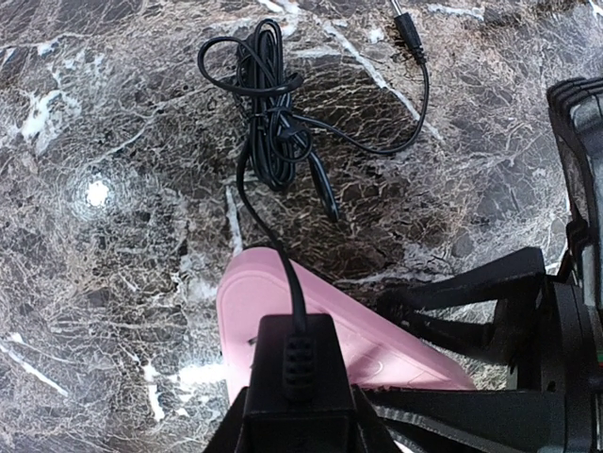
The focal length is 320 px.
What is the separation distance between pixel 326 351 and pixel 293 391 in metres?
0.02

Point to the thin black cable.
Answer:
(274,124)

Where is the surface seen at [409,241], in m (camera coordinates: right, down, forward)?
(0.057, 0.007, 0.152)

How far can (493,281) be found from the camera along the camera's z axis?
0.11 metres

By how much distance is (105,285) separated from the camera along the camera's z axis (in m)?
0.13

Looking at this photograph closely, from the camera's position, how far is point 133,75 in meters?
0.11

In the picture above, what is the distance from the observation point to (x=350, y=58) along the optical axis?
13.1cm

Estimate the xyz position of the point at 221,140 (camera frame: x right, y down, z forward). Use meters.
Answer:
(-0.029, -0.036, 0.127)

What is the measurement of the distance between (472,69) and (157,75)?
0.520ft

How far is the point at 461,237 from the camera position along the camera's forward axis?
6.25 inches

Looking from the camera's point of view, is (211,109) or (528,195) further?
(528,195)

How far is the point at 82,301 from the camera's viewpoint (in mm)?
126

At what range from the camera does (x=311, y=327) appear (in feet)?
0.33

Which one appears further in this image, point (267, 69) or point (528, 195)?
point (528, 195)

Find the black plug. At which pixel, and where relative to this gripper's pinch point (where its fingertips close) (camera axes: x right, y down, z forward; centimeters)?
(297, 354), offset (-0.1, -1.9, -0.7)

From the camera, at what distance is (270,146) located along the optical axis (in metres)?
0.12

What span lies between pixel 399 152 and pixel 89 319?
6.56 inches

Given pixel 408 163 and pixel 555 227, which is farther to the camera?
pixel 555 227

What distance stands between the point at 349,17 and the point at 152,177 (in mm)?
114
